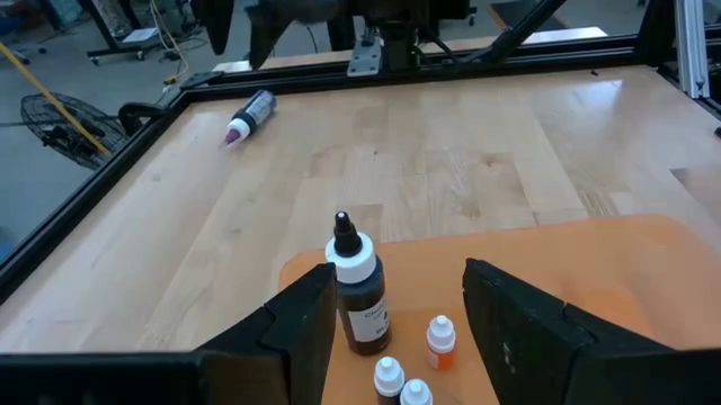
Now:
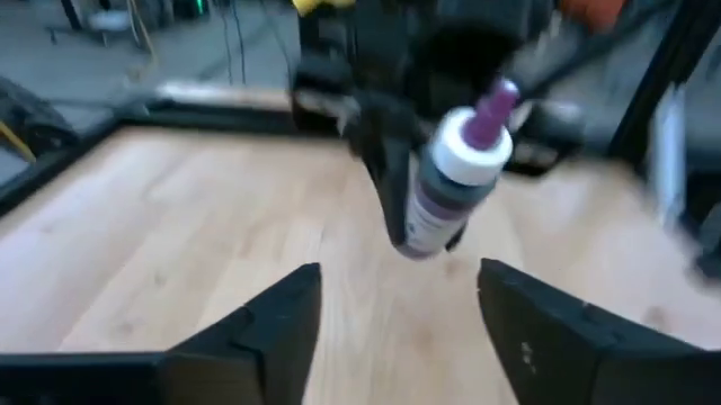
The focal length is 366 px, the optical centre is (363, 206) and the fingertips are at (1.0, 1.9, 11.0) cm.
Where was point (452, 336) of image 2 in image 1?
[496, 206]
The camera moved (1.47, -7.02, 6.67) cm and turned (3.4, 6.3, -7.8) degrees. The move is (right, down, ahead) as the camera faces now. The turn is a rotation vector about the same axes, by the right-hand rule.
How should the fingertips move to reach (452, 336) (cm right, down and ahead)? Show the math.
Same point in image 1: (496, 206)
Lens distortion: small
Corrected for the turn = (496, 206) rotated by (-3.4, -6.3, 7.8) degrees = (450, 242)
Disparity in y = 242 - 336 = -94 px
Pixels from centre = 242 - 206 = 36 px
Depth = (focal length * move down - pixels from centre * move ahead) / disparity = (366 * (-7.02) - 36 * 6.67) / (-94) = (-2569.32 - 240.12) / (-94) = -2809.44 / (-94) = 29.9 cm
Right of the camera: about 7.3 cm
Down from the camera: about 10.8 cm
From the fingertips = (right, down, depth) - fingertips = (7.3, 10.8, 29.9) - (1.0, 1.9, 11.0) = (6.3, 8.9, 18.9) cm
Between the fingers? no
